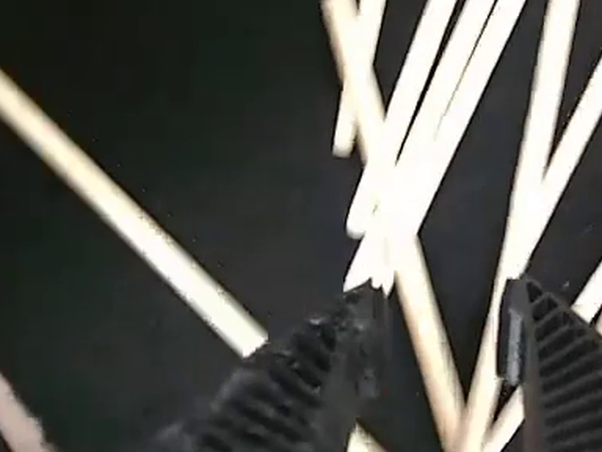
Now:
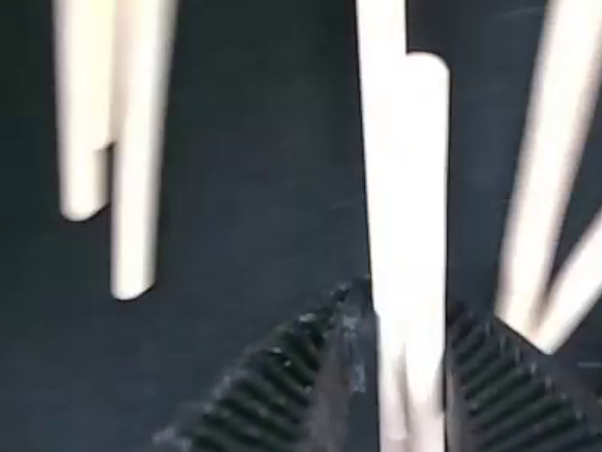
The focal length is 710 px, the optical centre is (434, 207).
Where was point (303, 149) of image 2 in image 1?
[298, 115]
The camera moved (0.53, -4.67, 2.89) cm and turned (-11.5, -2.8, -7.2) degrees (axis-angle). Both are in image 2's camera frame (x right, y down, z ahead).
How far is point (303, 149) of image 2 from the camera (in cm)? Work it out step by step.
In image 1: (298, 115)
Lens distortion: small
With the camera's turn undone = (298, 115) rotated by (11.5, 2.8, 7.2) degrees = (350, -49)
Shift in y = -49 - 149 = -198 px
Pixels from centre = -49 - 207 = -256 px
Depth = (focal length * move down - pixels from centre * move ahead) / shift = (710 * (-4.67) - (-256) * 2.89) / (-198) = (-3315.7 - (-739.84)) / (-198) = -2575.86 / (-198) = 13.0 cm
